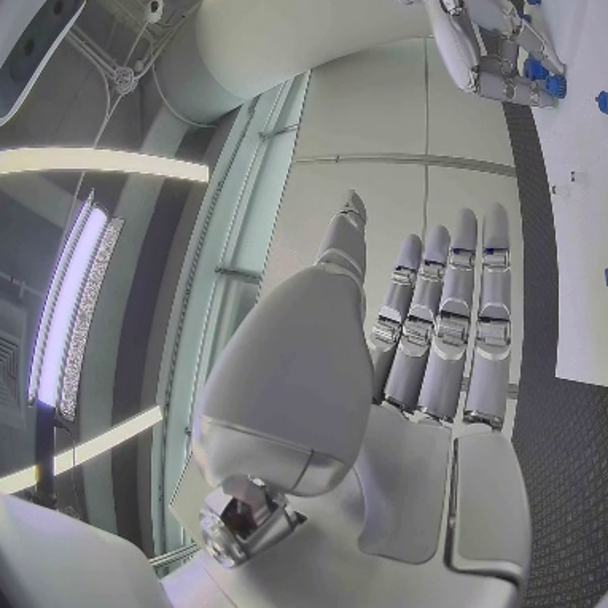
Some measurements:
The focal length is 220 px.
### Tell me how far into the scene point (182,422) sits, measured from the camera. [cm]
176.3 centimeters

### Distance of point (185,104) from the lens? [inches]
61.3 inches

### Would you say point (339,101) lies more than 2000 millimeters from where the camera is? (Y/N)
N

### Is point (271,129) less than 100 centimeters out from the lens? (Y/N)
N

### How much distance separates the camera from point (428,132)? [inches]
38.8 inches

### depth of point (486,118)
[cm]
78.5 centimeters

